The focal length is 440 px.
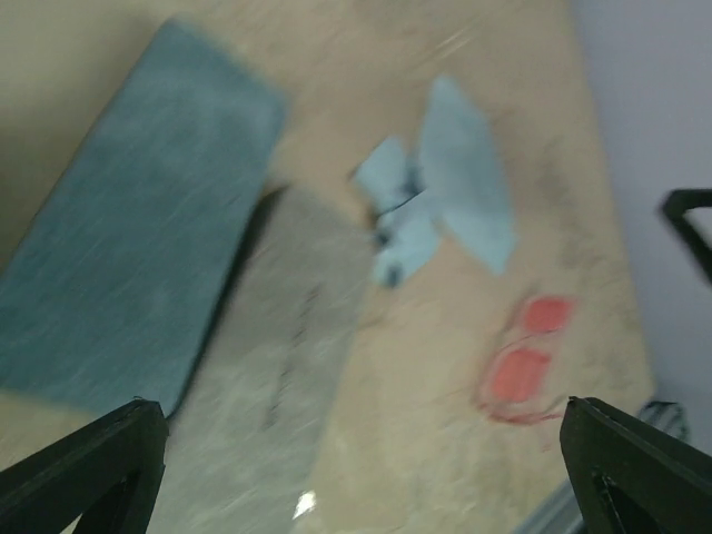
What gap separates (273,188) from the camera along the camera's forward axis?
0.24 meters

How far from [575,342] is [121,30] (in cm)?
47.7

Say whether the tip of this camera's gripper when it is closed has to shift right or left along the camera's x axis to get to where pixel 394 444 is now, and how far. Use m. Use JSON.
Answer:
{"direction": "right", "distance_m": 0.021}

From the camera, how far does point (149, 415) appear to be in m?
0.09

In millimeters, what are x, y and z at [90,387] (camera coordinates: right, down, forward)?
(-86, 38, 139)

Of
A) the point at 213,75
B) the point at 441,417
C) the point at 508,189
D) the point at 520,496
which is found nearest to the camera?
the point at 213,75

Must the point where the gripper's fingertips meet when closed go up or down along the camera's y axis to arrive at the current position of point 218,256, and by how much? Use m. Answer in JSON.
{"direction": "up", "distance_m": 0.039}

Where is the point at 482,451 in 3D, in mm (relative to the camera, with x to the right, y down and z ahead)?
(94, 137, 325)

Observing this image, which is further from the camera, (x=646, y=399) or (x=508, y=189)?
(x=646, y=399)

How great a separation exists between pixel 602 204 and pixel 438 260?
15.88 inches

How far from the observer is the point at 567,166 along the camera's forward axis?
0.54 m

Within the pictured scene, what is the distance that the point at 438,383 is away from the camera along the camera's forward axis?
30.5cm

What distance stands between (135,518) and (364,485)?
0.18m

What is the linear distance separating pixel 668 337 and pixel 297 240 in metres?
0.68

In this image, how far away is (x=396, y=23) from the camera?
34.9 cm

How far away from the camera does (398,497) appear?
0.26 meters

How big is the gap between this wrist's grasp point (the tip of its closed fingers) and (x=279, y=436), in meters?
0.10

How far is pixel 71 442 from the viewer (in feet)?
0.24

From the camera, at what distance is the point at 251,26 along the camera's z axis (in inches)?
9.90

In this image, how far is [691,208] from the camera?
0.24 m

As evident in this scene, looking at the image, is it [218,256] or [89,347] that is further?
[218,256]

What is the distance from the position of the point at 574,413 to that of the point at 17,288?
156mm

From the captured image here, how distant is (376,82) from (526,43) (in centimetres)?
31.5

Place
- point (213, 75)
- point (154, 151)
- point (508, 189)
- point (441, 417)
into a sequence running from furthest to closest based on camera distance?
point (508, 189)
point (441, 417)
point (213, 75)
point (154, 151)

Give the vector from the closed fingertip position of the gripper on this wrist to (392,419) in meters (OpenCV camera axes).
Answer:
(0.020, 0.060, 0.174)

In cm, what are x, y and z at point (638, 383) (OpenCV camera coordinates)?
(37.4, 15.3, 57.3)

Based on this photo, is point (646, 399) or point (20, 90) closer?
point (20, 90)
